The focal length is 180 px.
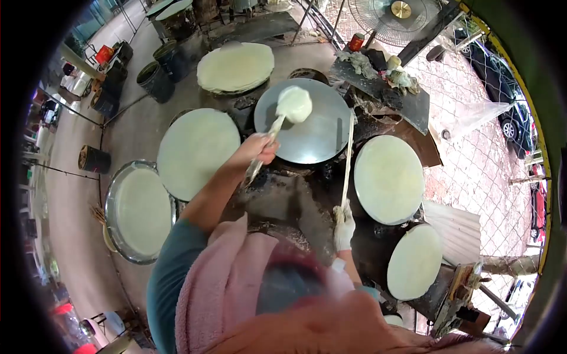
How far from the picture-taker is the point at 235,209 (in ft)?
4.581

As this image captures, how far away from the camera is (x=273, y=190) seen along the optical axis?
1385 mm

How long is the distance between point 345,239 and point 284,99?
0.461 m

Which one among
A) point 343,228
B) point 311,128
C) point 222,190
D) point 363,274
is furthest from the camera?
point 363,274

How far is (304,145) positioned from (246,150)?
32.8 cm

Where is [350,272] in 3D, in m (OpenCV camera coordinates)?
(0.164, 0.257, 0.498)

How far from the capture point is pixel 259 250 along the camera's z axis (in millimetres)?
310

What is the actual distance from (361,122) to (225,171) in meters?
0.824

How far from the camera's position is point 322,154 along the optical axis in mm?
669

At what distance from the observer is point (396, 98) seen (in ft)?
2.363

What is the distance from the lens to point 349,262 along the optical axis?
51.2cm

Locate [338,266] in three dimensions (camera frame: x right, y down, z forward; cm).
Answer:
(6.6, 12.3, 26.3)

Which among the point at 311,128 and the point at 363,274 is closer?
the point at 311,128

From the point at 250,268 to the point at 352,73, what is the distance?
897mm

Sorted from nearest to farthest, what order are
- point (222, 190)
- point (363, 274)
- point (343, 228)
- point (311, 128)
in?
point (222, 190), point (343, 228), point (311, 128), point (363, 274)

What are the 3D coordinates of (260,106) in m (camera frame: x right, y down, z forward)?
(-0.144, -0.319, 0.646)

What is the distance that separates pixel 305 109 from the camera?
0.483 meters

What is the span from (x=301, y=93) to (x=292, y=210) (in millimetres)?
1021

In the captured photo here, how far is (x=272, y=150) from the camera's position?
1.327 feet

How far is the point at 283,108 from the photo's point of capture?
1.528ft

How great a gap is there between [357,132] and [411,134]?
0.799 metres
